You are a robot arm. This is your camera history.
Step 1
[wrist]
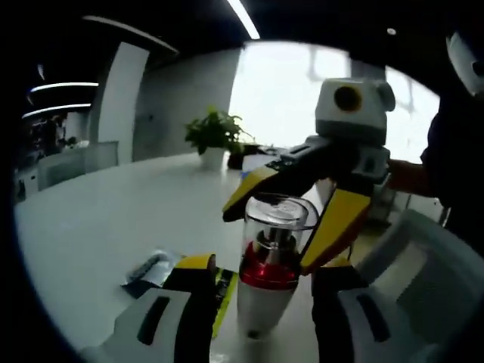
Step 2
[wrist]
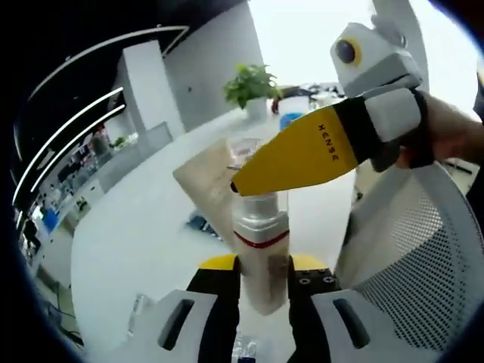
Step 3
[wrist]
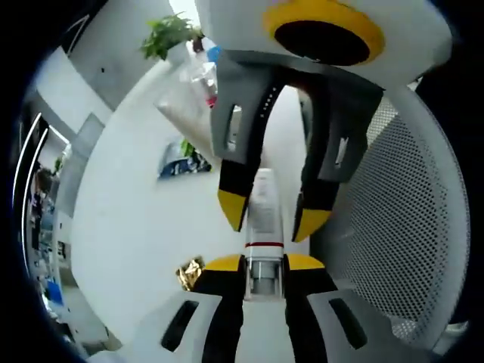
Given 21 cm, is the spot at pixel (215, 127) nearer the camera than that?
yep
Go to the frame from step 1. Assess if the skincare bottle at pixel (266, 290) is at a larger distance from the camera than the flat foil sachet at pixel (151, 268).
nope
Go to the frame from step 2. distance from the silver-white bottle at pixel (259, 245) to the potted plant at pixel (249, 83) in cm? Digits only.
93.6
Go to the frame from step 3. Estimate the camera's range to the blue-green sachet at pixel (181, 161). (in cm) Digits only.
30.2
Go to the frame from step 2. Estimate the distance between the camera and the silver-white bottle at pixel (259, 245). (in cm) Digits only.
8.3
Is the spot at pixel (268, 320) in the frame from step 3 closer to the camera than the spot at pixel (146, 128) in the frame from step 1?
yep
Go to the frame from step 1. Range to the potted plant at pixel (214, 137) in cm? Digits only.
80.8
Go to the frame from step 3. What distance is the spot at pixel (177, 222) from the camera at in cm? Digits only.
25.5
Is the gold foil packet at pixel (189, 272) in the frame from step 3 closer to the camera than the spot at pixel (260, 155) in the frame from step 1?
yep
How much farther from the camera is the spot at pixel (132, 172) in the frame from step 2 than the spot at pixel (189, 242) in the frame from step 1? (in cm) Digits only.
52.2
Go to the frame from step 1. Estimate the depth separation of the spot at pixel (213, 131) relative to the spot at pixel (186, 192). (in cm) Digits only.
30.0
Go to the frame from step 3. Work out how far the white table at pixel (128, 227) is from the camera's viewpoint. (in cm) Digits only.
27.8
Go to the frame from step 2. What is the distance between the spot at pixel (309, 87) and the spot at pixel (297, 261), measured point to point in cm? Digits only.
146.8
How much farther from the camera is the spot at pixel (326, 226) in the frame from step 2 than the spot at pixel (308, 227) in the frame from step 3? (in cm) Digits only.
13.8
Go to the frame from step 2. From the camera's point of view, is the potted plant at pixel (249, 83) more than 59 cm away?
yep
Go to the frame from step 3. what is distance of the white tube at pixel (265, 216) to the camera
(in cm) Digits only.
12.4
